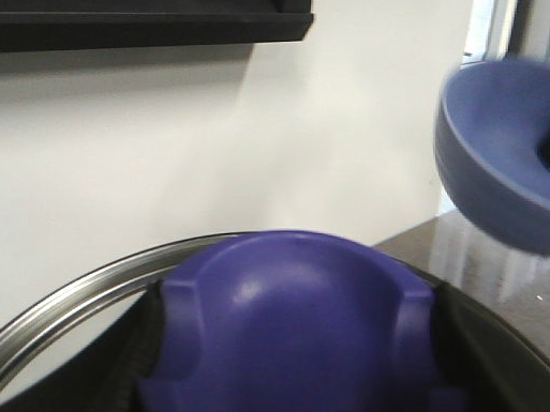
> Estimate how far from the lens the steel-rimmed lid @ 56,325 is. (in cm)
17.5cm
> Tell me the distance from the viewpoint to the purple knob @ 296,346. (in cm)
10.4cm
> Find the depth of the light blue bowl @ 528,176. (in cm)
35.3cm
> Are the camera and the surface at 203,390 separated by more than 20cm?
no
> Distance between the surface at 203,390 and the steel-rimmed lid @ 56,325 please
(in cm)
10.1cm
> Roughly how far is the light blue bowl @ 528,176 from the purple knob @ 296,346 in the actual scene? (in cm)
30.4cm
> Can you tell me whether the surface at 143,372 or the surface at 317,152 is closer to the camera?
the surface at 143,372
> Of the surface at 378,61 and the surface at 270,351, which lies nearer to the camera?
the surface at 270,351
